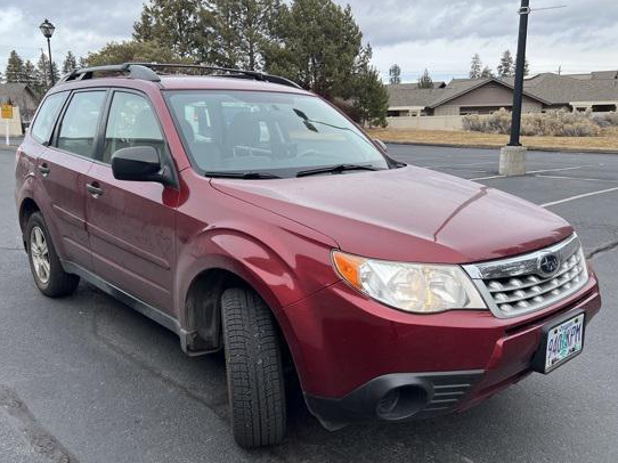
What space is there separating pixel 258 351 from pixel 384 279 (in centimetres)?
68

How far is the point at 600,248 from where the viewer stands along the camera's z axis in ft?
21.4

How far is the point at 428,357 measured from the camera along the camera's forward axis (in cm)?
217

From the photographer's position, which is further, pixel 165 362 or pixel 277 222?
pixel 165 362

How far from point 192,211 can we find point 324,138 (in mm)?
1199

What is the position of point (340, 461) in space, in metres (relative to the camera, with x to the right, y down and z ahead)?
(0.14, 1.06, 2.65)

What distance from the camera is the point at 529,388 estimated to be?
337 centimetres

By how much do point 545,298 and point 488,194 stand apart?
86 cm

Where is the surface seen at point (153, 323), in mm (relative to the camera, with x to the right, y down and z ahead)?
(-1163, 686, 4254)

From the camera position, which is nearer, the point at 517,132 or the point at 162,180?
the point at 162,180

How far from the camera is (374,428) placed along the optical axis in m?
2.95

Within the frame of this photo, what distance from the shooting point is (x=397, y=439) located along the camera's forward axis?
9.33ft

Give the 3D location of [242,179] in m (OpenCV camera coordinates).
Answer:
(-0.34, -0.27, 2.95)

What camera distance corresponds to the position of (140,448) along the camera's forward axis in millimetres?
2709

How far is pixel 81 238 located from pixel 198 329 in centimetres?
145

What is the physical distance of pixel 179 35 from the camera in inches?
1804

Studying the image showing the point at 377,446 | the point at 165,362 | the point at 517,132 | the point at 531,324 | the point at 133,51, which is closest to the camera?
the point at 531,324

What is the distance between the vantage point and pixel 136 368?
3516mm

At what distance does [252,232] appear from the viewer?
8.32 ft

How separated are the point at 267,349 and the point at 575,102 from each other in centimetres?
5800

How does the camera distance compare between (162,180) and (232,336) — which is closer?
(232,336)

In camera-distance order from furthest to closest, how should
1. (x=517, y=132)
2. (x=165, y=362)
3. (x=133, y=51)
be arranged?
(x=133, y=51)
(x=517, y=132)
(x=165, y=362)

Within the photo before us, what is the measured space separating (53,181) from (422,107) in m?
58.2
